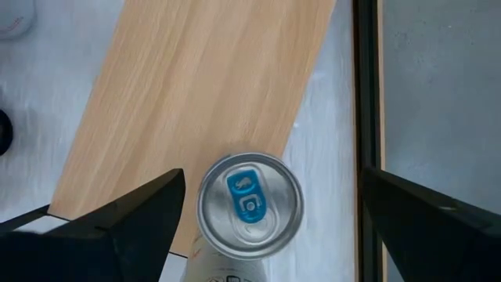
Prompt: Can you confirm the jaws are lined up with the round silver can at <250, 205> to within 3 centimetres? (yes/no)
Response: Yes

